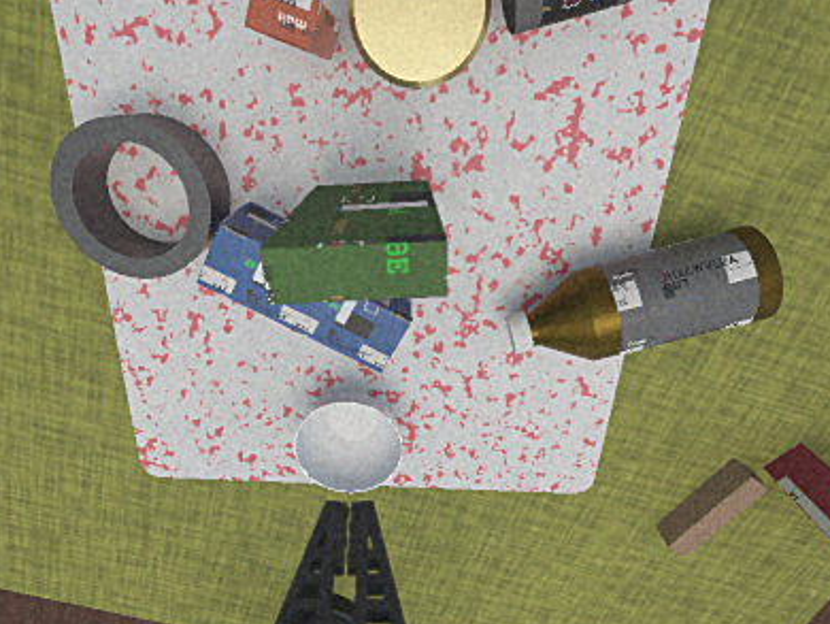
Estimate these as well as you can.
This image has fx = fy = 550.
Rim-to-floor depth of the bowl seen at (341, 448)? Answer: about 0.042 m
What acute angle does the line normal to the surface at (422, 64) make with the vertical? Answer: about 0 deg
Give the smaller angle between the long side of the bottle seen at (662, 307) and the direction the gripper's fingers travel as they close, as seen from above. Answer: about 17 deg
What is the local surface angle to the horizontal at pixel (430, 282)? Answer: about 0 deg
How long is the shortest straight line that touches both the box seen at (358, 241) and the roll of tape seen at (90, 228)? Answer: about 0.063 m
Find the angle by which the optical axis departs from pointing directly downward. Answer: about 21 deg
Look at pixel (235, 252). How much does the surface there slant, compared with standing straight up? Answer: about 90 deg
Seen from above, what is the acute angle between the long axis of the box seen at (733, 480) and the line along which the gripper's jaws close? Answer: about 57 deg
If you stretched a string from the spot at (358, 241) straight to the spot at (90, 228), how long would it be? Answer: about 0.234 m
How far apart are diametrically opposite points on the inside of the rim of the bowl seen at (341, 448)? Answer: about 0.086 m
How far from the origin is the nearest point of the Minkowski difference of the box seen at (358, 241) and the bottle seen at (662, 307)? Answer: about 0.088 m
